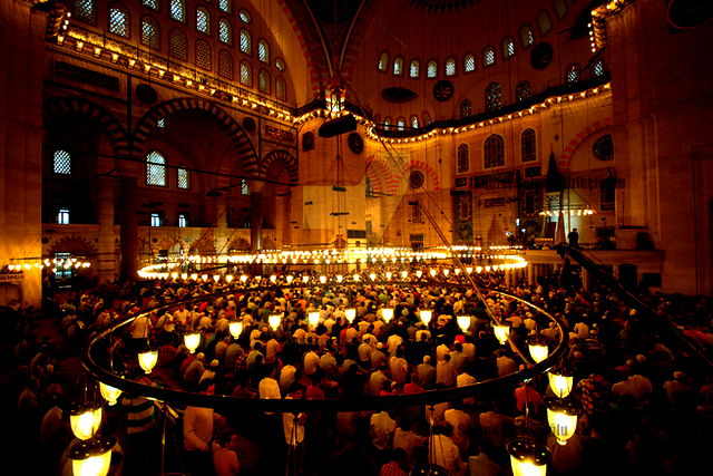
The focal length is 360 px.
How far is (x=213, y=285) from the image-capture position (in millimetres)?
12055

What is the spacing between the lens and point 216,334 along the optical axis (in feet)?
21.8

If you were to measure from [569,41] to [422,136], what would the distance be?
9.20 metres

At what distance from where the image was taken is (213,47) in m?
17.3

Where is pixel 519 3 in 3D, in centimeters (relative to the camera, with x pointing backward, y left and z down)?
(-2016, -923, -1322)

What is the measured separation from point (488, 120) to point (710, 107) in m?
13.3

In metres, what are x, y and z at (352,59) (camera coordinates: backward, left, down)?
(-16.36, 0.18, -8.18)

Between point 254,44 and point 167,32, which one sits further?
point 254,44

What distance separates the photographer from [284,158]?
20.2 metres

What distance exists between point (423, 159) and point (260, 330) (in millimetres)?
19819

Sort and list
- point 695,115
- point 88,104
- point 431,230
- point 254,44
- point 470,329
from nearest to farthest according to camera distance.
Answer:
point 470,329
point 695,115
point 88,104
point 254,44
point 431,230

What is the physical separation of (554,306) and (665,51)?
7344mm

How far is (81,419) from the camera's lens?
1860 mm

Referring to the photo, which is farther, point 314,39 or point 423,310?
point 314,39

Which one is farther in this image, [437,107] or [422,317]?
[437,107]

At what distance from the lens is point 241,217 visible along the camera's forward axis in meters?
23.9

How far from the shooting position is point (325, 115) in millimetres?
16391

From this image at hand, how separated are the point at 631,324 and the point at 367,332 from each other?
4.65m

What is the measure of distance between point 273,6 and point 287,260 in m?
14.2

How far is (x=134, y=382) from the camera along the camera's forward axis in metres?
1.21

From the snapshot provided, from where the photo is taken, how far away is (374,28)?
19.8 m

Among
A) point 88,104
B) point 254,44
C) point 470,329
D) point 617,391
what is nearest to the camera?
point 617,391

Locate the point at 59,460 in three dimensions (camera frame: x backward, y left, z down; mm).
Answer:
(-3309, 2755, 2067)
